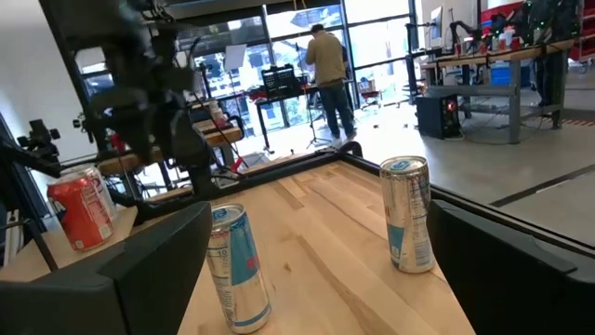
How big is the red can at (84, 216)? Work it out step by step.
Real size ≈ 12.6 cm
Opposite edges: (64, 175), (98, 245)
Size in pixels = sqrt((98 - 64)^2 + (245 - 175)^2) = 78 px
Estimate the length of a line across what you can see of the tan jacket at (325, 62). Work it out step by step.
Real size ≈ 59.0 cm
Opposite edges: (321, 31), (328, 85)
Size in pixels = sqrt((328 - 321)^2 + (85 - 31)^2) = 54 px
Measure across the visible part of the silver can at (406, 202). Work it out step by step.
Real size ≈ 13.8 cm
Opposite edges: (402, 156), (414, 272)
Size in pixels = sqrt((414 - 402)^2 + (272 - 156)^2) = 117 px
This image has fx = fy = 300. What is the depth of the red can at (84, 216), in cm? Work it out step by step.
Depth = focal length * real size / size in pixels = 300 * 12.6 / 78 = 48.5 cm
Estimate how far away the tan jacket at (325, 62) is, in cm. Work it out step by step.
Depth = focal length * real size / size in pixels = 300 * 59.0 / 54 = 327.8 cm
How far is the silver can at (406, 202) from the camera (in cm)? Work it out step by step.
Depth = focal length * real size / size in pixels = 300 * 13.8 / 117 = 35.4 cm
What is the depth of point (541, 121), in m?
3.284
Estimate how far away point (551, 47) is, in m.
2.545
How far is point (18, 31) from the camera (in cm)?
293.4
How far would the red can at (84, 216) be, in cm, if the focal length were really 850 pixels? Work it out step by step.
Depth = focal length * real size / size in pixels = 850 * 12.6 / 78 = 137.3 cm
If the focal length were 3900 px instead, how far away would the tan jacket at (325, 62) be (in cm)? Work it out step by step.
Depth = focal length * real size / size in pixels = 3900 * 59.0 / 54 = 4261.1 cm
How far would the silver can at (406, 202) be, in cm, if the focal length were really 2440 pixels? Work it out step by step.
Depth = focal length * real size / size in pixels = 2440 * 13.8 / 117 = 287.8 cm
